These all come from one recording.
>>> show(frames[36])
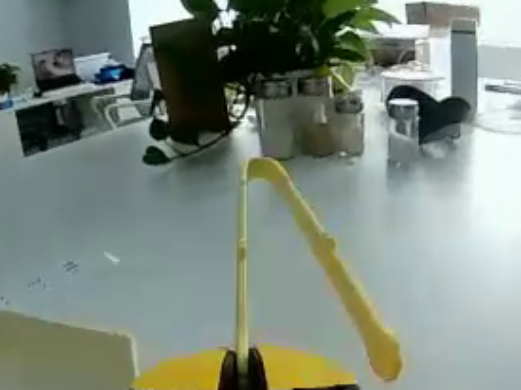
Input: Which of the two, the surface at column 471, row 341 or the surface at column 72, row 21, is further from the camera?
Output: the surface at column 72, row 21
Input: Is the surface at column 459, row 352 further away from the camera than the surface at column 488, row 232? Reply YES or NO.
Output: NO
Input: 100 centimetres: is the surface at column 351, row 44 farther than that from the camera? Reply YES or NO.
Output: NO
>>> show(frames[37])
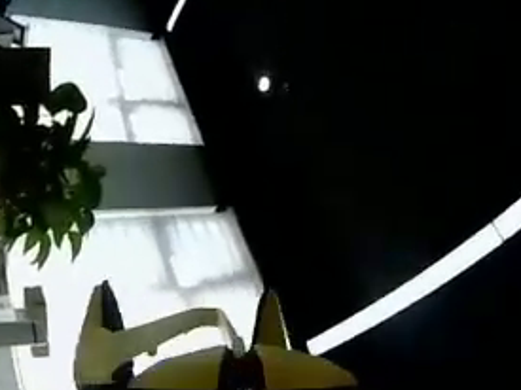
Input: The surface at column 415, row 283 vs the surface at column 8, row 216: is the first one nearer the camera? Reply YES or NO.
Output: NO
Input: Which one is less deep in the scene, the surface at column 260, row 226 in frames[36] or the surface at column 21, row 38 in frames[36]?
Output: the surface at column 260, row 226 in frames[36]
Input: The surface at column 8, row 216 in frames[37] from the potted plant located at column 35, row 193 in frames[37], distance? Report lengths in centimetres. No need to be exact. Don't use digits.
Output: eight centimetres
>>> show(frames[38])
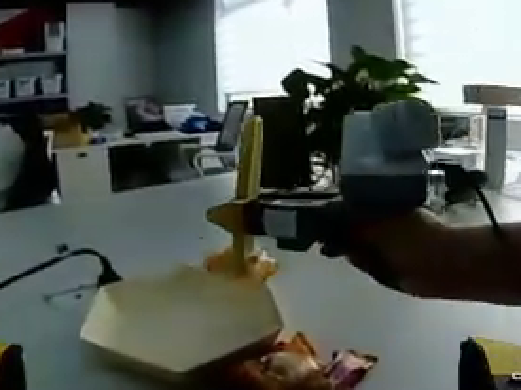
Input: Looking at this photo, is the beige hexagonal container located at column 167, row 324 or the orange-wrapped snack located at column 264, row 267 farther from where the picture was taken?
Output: the beige hexagonal container
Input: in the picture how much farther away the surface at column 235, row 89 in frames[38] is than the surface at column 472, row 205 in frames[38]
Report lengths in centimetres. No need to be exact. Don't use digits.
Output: three hundred nineteen centimetres
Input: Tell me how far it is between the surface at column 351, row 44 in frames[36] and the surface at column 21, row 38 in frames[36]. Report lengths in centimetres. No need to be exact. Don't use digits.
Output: four hundred fifty-nine centimetres
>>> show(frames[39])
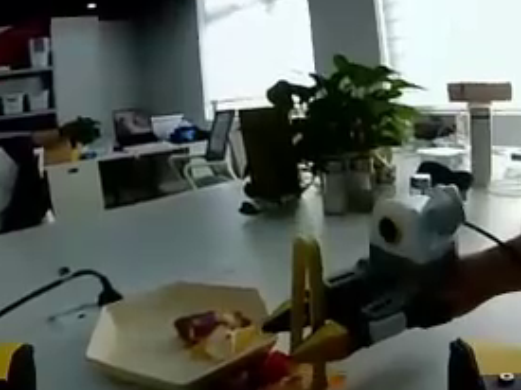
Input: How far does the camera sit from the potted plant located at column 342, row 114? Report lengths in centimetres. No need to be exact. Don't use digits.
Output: eighty-eight centimetres
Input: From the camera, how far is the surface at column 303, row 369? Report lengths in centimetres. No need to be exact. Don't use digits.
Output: thirty-four centimetres
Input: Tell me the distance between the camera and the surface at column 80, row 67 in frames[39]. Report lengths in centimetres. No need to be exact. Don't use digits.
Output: four hundred fifty-one centimetres
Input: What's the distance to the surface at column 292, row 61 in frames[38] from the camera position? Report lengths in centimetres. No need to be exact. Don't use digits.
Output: three hundred thirty-two centimetres
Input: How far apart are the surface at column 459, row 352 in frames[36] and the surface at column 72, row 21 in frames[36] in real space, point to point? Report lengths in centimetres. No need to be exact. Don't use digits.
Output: five hundred twenty-two centimetres
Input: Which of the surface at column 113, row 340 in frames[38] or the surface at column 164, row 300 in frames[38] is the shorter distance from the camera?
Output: the surface at column 113, row 340 in frames[38]
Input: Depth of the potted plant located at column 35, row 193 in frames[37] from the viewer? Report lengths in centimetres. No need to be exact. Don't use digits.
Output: sixty-five centimetres
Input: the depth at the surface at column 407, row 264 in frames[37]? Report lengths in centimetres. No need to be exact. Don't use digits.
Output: two hundred twenty-seven centimetres
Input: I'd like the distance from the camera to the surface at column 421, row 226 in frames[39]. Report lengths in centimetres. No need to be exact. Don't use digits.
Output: thirty-one centimetres
